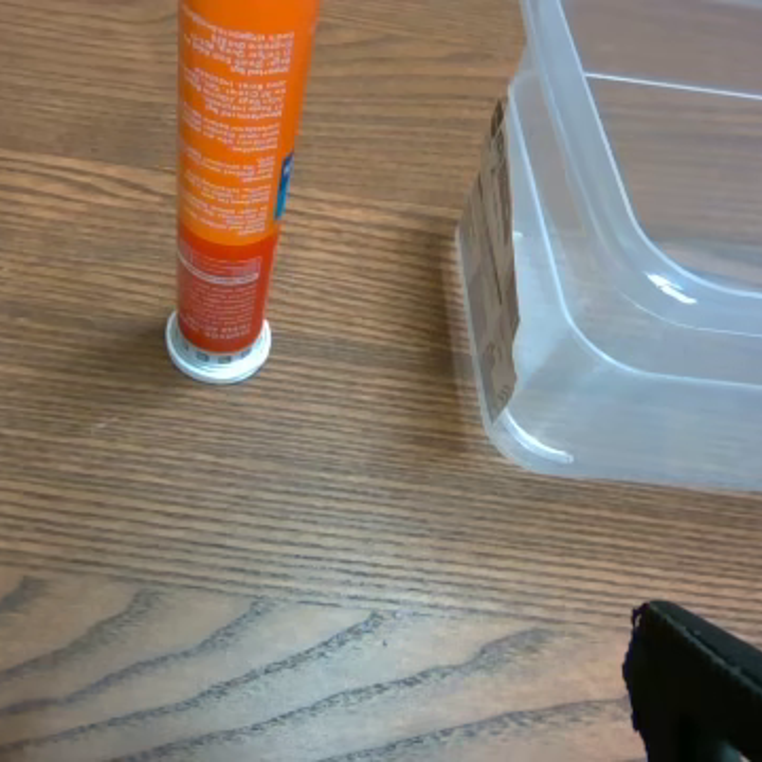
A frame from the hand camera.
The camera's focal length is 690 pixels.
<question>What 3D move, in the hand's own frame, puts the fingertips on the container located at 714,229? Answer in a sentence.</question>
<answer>The displacement from the fingertips to the container located at 714,229 in the end-effector frame is 18.3cm right, 0.1cm up and 22.9cm forward.</answer>
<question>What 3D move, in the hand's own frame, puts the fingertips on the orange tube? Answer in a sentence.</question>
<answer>The displacement from the fingertips to the orange tube in the end-effector frame is 0.9cm left, 7.3cm up and 6.8cm forward.</answer>
